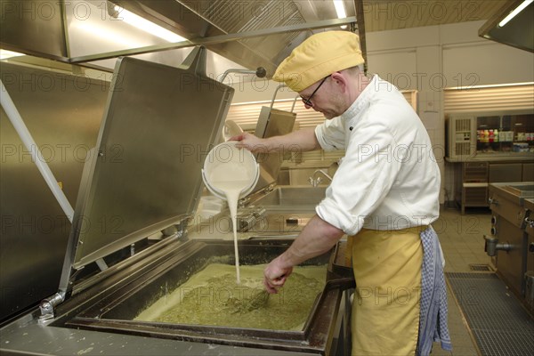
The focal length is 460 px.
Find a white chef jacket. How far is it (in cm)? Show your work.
Pixel: (379, 165)
Edges: (374, 76), (383, 229)
Size in the image = sqrt((383 - 374)^2 + (229 - 76)^2) = 153 px
Real size ≈ 44.2 cm
Depth = focal length * real size / size in the image = 460 * 44.2 / 153 = 132.9 cm
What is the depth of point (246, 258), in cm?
194.9
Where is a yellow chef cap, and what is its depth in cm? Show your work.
Pixel: (319, 59)
Edges: (272, 79), (359, 40)
Size in the image = sqrt((359 - 272)^2 + (79 - 40)^2) = 95 px
Real size ≈ 28.5 cm
Depth = focal length * real size / size in the image = 460 * 28.5 / 95 = 138.0 cm
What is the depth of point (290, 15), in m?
1.720
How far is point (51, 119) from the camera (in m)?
1.511
